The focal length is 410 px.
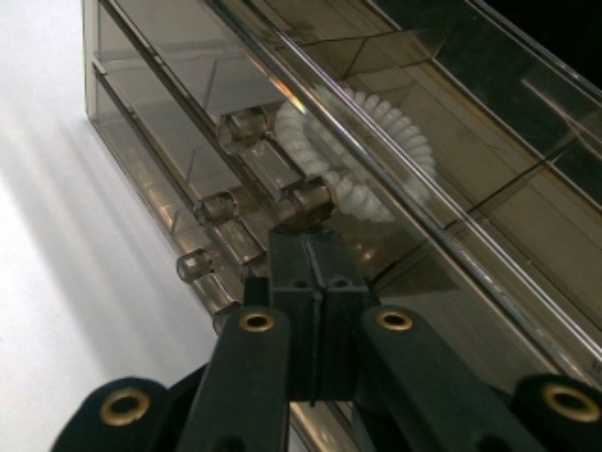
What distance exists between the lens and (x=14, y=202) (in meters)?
0.16

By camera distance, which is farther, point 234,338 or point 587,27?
point 587,27

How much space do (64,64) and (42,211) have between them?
0.325ft

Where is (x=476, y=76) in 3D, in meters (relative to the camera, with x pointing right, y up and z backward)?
(0.080, 0.068, -0.193)

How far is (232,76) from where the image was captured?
10.1 centimetres

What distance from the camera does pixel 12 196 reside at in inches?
6.27

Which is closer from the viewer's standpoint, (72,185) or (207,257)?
(207,257)

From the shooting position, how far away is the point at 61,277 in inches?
5.87

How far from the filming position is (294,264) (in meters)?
0.09

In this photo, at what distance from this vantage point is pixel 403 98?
0.22 m

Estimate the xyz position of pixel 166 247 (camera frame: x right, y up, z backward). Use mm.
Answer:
(-58, -9, -173)

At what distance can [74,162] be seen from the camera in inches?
7.06

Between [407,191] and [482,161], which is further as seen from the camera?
[482,161]

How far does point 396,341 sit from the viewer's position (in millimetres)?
66

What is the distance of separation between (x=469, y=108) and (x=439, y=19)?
0.04m

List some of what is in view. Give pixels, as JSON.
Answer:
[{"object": "white coiled ring", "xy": [367, 153]}]

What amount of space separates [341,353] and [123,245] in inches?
4.77

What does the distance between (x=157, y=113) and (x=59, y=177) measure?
0.208 feet
